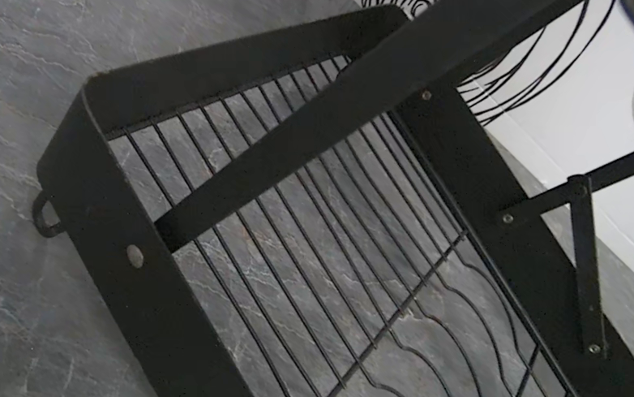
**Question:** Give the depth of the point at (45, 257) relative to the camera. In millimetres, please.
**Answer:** The distance between the lens and the point at (45, 257) is 212 mm.

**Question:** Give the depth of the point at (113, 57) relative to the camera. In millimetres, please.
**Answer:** The distance between the lens and the point at (113, 57) is 285 mm.

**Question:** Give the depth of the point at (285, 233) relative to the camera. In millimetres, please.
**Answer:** The distance between the lens and the point at (285, 233) is 312 mm.

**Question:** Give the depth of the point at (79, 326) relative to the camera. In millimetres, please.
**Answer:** The distance between the lens and the point at (79, 326) is 211 mm.

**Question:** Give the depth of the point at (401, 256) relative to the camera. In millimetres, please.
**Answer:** The distance between the lens and the point at (401, 256) is 378 mm.

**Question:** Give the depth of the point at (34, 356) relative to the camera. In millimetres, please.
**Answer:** The distance between the lens and the point at (34, 356) is 193 mm.

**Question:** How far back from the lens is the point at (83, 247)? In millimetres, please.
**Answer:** The distance between the lens and the point at (83, 247) is 201 mm.

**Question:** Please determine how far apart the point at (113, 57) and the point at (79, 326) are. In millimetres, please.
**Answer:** As the crow flies, the point at (113, 57) to the point at (79, 326) is 144 mm.

